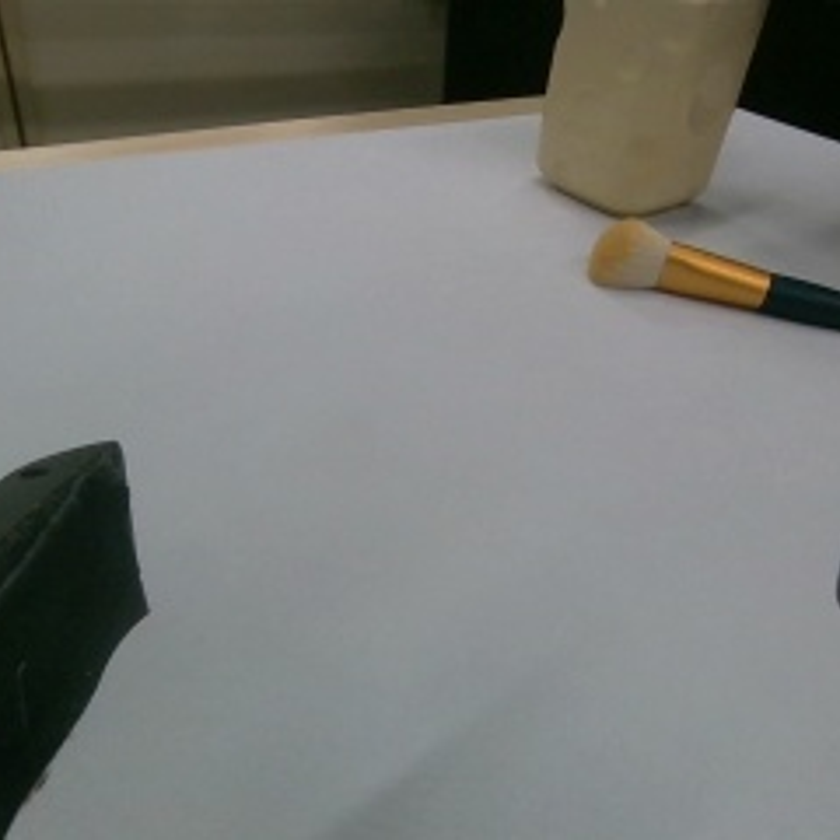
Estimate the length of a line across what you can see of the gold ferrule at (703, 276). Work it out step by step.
True size ≈ 4.4 cm
Edge pixels: (667, 265), (764, 297)
Apparent size = √((764 − 667)² + (297 − 265)²) = 102 px
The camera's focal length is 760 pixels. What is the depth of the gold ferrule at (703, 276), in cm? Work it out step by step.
Distance = focal length × true size / apparent size = 760 × 4.4 / 102 = 32.8 cm
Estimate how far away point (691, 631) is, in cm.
19.1
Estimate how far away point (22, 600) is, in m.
0.070
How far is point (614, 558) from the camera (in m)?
0.209
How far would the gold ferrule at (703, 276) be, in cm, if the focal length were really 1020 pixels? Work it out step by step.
Distance = focal length × true size / apparent size = 1020 × 4.4 / 102 = 44.0 cm
